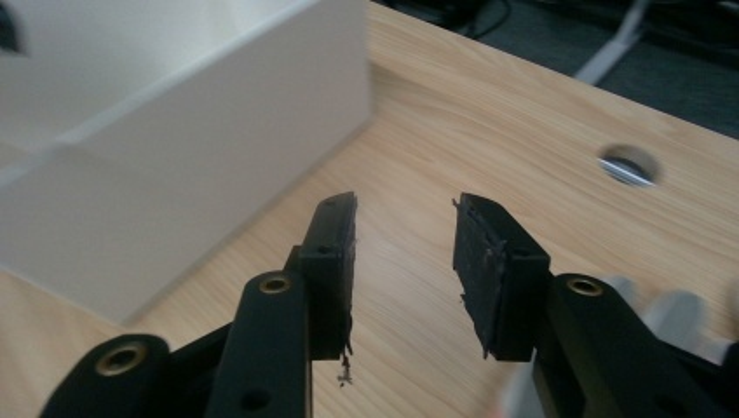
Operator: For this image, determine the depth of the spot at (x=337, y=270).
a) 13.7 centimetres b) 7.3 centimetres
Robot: b
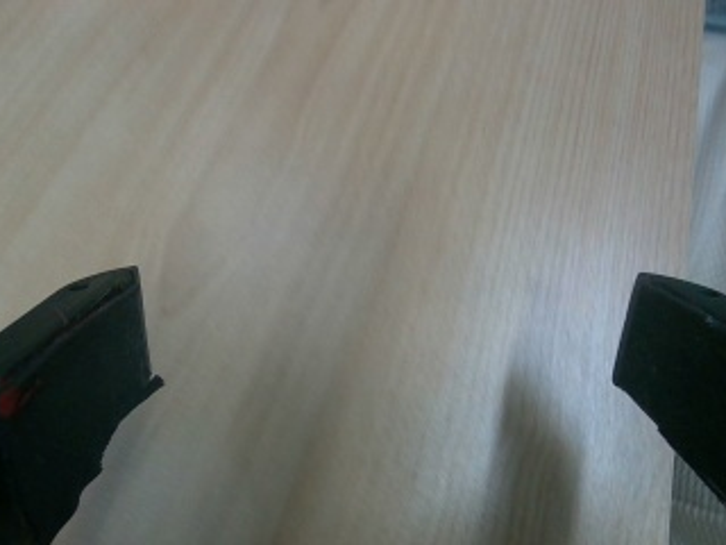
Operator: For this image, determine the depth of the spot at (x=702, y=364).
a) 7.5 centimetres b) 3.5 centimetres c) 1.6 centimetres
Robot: a
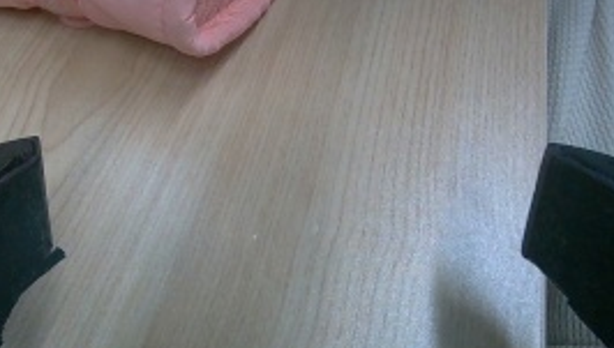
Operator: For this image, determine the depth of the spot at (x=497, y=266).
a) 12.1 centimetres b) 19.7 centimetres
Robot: a
